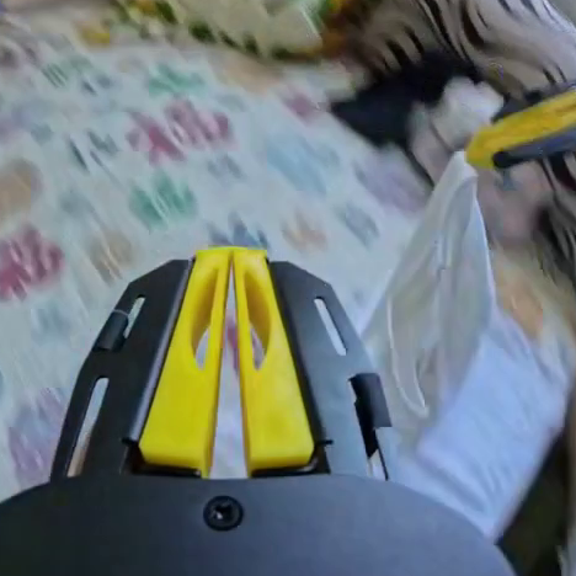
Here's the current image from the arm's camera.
- depth at the spot at pixel [350, 171]: 23.2 in
- depth to the spot at pixel [286, 212]: 20.2 in
- viewer distance to the spot at pixel [424, 164]: 24.6 in
- the spot at pixel [142, 33] to the spot at pixel [165, 140] depth separation: 8.6 in
- farthest of the spot at pixel [44, 448] and the spot at pixel [459, 488]: The spot at pixel [459, 488]
- 3D dist the spot at pixel [459, 488] to the spot at pixel [286, 212]: 17.3 in
